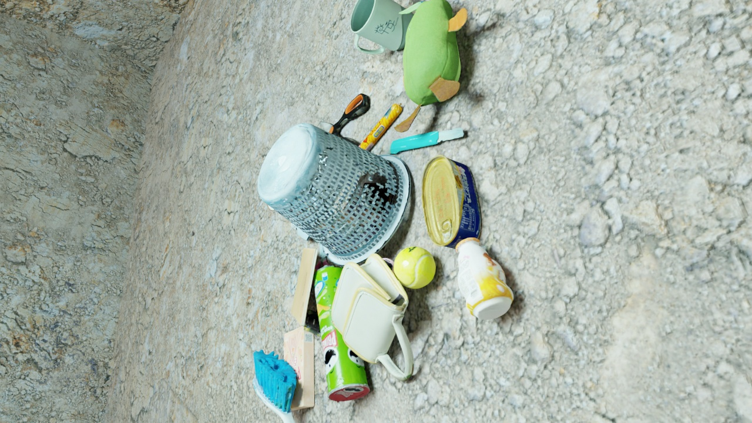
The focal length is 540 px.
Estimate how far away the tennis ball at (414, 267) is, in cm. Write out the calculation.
Edge pixels: (392, 267), (436, 267)
True span parallel to the image plane: about 6.7 cm
Apparent span = 436 - 392 = 44 px
Depth = focal length * true span / apparent span = 540 * 6.7 / 44 = 82.2 cm
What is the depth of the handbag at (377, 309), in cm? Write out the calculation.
Edge pixels: (377, 253), (388, 372)
True span parallel to the image plane: about 18.7 cm
Apparent span = sqrt((388 - 377)^2 + (372 - 253)^2) = 120 px
Depth = focal length * true span / apparent span = 540 * 18.7 / 120 = 84.2 cm
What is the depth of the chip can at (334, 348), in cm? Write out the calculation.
Edge pixels: (328, 265), (350, 400)
True span parallel to the image plane: about 24.4 cm
Apparent span = sqrt((350 - 328)^2 + (400 - 265)^2) = 137 px
Depth = focal length * true span / apparent span = 540 * 24.4 / 137 = 96.2 cm
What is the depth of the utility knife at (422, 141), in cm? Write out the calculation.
Edge pixels: (390, 147), (463, 131)
True span parallel to the image plane: about 13.0 cm
Apparent span = sqrt((463 - 390)^2 + (147 - 131)^2) = 75 px
Depth = focal length * true span / apparent span = 540 * 13.0 / 75 = 93.6 cm
